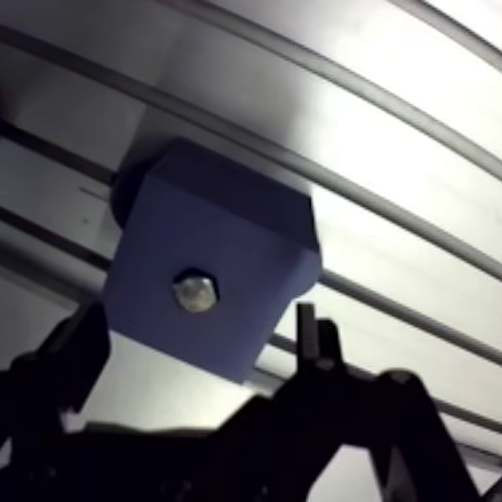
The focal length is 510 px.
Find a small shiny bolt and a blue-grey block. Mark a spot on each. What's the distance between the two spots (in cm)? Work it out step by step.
Small shiny bolt: pixel (194, 283), depth ≈ 20.3 cm
Blue-grey block: pixel (218, 222), depth ≈ 19.6 cm
Offset in the image plane ≈ 2.6 cm
Depth offset = 20.3 − 19.6 = 0.7 cm
Total distance = √(offset in the image plane² + depth offset²) = √(2.6² + 0.7²) = 2.7 cm
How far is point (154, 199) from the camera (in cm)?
19.1
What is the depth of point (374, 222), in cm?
27.0
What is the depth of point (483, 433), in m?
0.340
